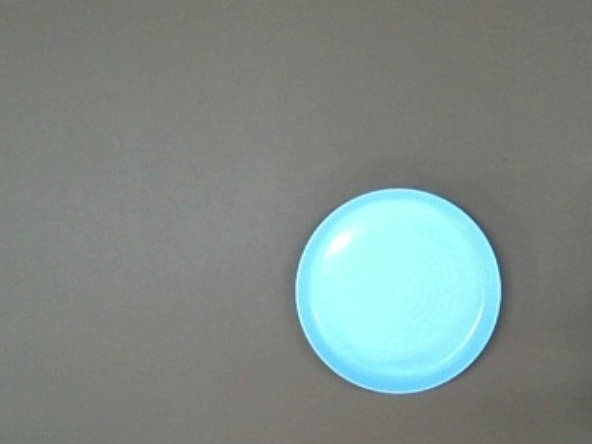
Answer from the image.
Input: Hey, how wide's the blue plate at (396,278) in inches? Tell me briefly.
Output: 7.3 in wide.
Input: Let me know the depth of the blue plate at (396,278). (Unit: inches) Tell me briefly.
Output: I'd estimate 23.2 in.
